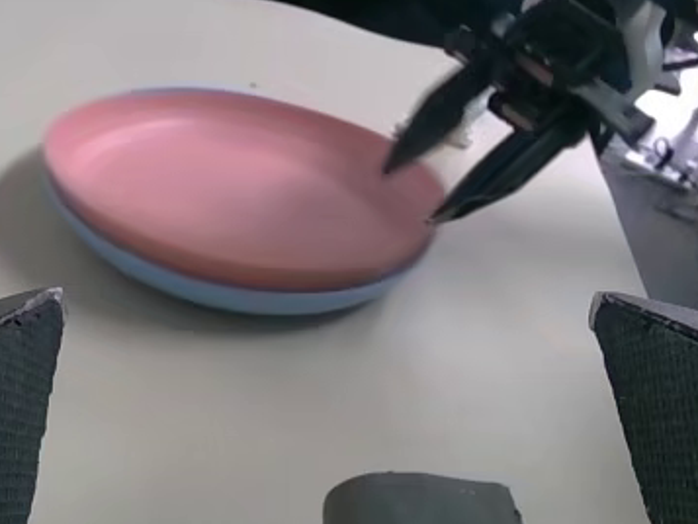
Q: What's the depth of the blue plate located at <218, 290> in this frame?
A: approx. 28.8 cm
Q: For point <315, 192> and point <22, 276>, which is farther from the camera?
A: point <315, 192>
Q: From this vantage point, how far off is point <87, 249>?
A: approx. 32.4 cm
